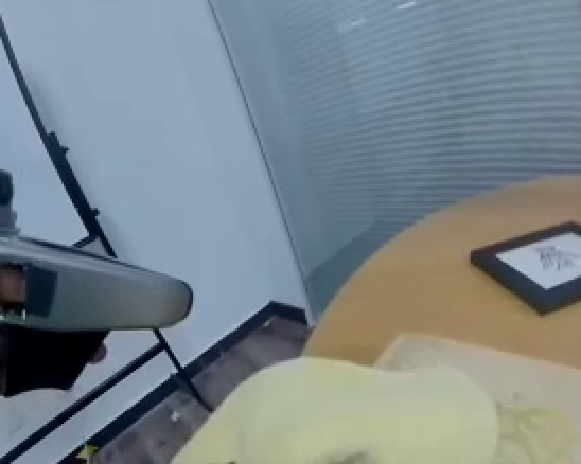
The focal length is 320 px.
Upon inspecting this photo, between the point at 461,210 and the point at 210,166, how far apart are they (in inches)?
43.50

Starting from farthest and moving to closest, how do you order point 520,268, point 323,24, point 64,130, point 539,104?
point 64,130, point 323,24, point 539,104, point 520,268

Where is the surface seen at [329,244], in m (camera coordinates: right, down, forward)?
(0.150, 0.046, 1.223)

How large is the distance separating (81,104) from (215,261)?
828 millimetres

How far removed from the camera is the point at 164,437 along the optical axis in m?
1.040

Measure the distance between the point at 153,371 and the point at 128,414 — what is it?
8.80 inches

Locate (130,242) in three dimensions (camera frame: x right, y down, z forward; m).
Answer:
(-0.620, 0.023, 1.168)

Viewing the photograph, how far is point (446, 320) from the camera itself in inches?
9.82

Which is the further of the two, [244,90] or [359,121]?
[244,90]

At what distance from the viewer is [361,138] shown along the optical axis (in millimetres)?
950

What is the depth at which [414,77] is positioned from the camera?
772 mm

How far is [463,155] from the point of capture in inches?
30.04

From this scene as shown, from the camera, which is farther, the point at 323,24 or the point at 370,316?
the point at 323,24

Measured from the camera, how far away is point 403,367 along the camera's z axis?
0.521 feet

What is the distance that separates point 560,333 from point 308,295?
1.270 meters

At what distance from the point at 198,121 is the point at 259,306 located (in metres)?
0.918

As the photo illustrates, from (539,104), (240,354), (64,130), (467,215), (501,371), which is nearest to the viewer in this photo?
(501,371)

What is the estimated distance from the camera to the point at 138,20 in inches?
43.77

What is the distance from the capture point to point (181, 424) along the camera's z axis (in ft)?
3.562

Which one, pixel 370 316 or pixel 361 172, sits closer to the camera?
pixel 370 316

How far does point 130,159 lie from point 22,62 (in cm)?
52.8

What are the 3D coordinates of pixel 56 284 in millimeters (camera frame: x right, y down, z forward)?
(-93, 17, 108)

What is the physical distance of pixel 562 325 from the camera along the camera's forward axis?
20.3cm
